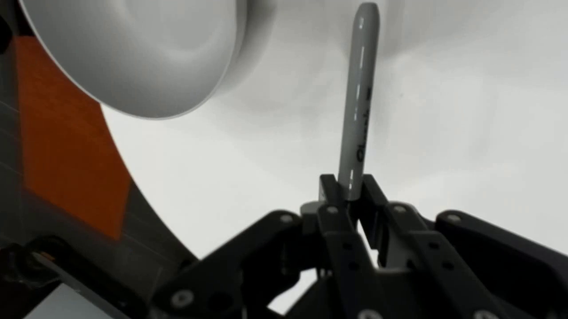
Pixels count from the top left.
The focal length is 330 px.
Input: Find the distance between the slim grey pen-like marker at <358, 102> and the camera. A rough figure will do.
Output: about 143 mm
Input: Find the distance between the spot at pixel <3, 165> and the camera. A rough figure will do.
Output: about 1755 mm
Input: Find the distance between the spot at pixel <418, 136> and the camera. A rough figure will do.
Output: about 275 mm
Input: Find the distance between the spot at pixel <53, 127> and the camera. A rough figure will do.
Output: about 1478 mm
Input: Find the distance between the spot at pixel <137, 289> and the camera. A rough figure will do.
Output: about 1997 mm
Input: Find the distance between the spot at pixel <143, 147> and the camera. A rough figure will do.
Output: about 374 mm
